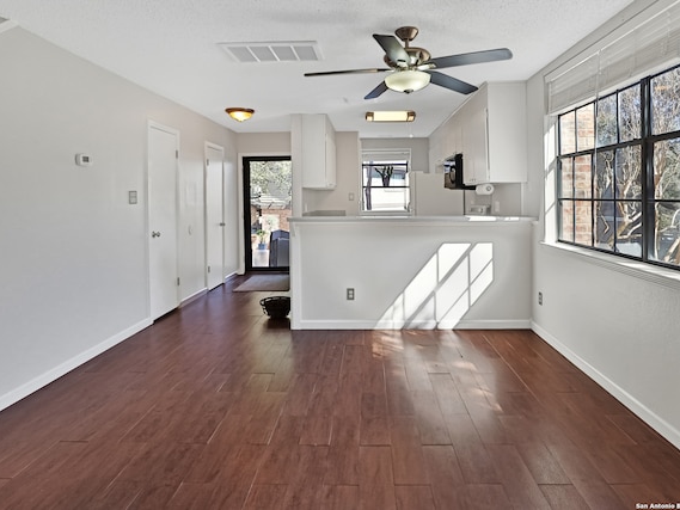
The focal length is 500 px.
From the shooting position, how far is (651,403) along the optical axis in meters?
2.54

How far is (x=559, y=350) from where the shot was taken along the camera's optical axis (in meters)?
3.80

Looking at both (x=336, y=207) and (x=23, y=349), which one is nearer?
(x=23, y=349)

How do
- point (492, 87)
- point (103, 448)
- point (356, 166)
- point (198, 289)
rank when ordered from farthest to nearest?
point (356, 166), point (198, 289), point (492, 87), point (103, 448)

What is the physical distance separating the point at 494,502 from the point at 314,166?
4.89m

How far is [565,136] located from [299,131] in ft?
10.9

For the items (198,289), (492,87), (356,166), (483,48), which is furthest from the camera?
(356,166)

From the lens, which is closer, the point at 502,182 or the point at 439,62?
the point at 439,62

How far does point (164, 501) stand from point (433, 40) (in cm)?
316

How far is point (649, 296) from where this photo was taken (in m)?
2.57

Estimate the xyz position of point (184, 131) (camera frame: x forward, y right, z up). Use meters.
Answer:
(5.86, -1.81, 1.44)

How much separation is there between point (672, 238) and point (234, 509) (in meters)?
2.48

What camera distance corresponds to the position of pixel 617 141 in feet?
10.0

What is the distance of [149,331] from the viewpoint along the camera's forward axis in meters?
4.75

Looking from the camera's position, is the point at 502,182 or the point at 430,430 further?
the point at 502,182

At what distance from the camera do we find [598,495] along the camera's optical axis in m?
1.95

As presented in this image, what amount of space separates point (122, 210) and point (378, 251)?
2.29m

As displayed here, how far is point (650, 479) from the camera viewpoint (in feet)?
6.69

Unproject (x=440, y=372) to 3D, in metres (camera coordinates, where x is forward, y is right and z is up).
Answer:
(3.44, 0.70, -0.82)

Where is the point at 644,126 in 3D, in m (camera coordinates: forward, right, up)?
(2.72, 1.71, 0.72)

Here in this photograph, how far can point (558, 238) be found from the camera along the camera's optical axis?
4063 mm

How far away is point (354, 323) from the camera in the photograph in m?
4.65

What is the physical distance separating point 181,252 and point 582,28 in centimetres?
459
